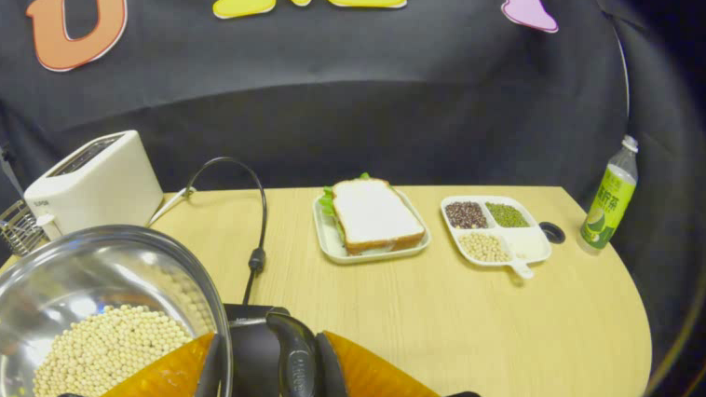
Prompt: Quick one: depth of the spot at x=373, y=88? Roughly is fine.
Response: 55 cm

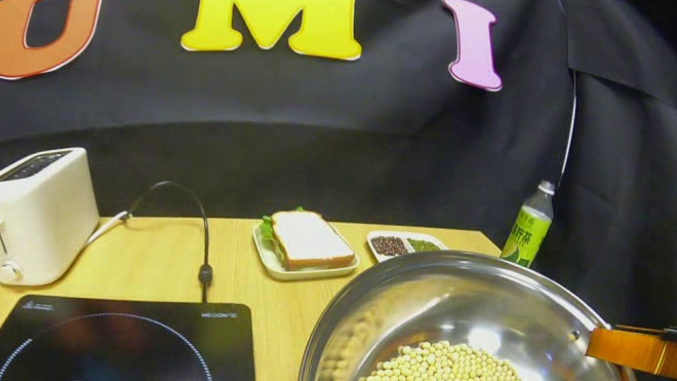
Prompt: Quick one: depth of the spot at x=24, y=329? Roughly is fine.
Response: 17 cm

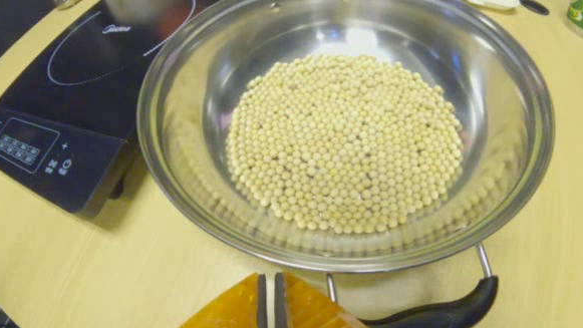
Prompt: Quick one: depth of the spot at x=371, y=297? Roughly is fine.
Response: 19 cm

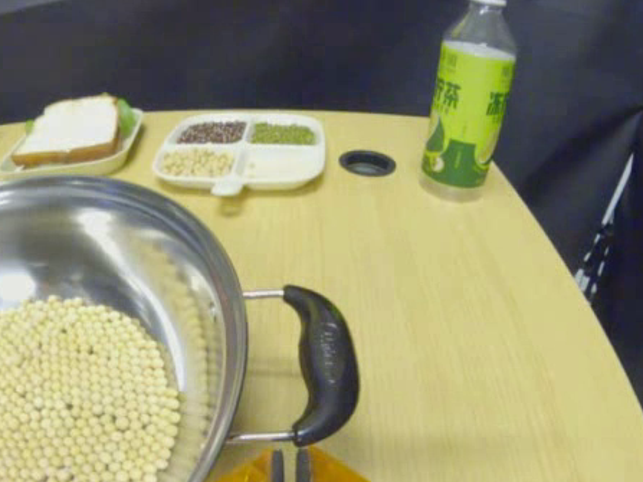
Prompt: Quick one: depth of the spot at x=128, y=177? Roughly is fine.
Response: 42 cm

